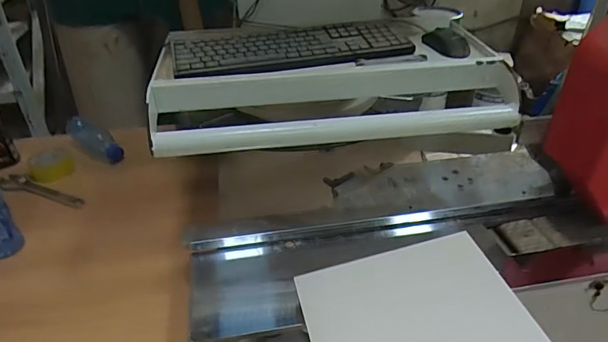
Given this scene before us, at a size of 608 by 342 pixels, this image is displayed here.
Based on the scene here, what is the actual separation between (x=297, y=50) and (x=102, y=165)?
61.7cm

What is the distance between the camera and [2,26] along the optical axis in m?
1.997

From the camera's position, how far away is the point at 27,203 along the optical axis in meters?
0.956

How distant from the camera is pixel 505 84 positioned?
29.93 inches

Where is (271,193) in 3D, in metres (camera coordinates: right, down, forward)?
(-0.183, 0.123, 2.488)

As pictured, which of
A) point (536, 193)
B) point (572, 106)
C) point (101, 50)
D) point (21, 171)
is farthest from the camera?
point (101, 50)

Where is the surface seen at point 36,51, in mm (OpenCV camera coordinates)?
(-1424, -637, 2375)

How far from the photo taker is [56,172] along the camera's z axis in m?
1.062

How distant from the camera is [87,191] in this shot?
1018 millimetres

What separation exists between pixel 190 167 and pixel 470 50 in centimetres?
67.9

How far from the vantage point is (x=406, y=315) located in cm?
59.1

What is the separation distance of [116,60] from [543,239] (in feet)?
7.070

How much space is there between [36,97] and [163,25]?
762mm

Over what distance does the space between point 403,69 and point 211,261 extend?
0.468 m

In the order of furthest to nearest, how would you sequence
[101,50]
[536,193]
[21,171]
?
[101,50]
[21,171]
[536,193]

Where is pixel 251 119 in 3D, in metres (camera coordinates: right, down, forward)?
(-0.139, -0.136, 1.178)

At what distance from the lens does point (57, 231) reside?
0.910m

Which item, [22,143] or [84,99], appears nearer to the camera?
[22,143]

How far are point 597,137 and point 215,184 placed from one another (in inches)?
30.22

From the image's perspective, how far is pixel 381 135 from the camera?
704 millimetres

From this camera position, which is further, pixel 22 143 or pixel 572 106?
pixel 22 143

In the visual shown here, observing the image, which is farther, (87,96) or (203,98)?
(87,96)

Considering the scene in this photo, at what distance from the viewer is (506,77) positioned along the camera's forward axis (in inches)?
29.88
